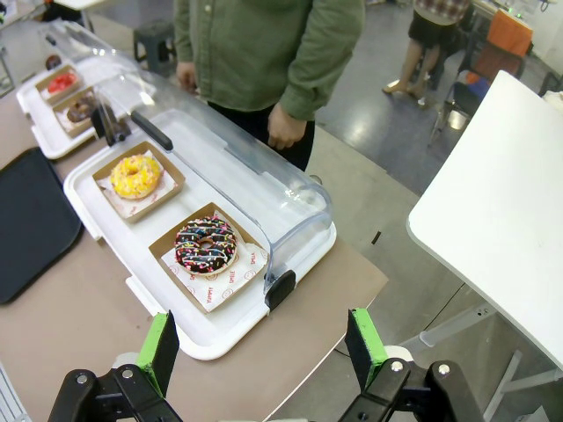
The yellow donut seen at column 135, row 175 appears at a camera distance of 53.0 cm.
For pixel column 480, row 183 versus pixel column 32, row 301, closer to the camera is pixel column 32, row 301.
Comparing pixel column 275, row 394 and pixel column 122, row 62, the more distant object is pixel column 122, row 62.
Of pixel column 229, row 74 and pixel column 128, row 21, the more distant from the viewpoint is pixel column 128, row 21.
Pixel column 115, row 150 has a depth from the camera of 57.5 cm.
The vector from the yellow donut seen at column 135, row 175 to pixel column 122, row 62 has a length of 24.0 cm.
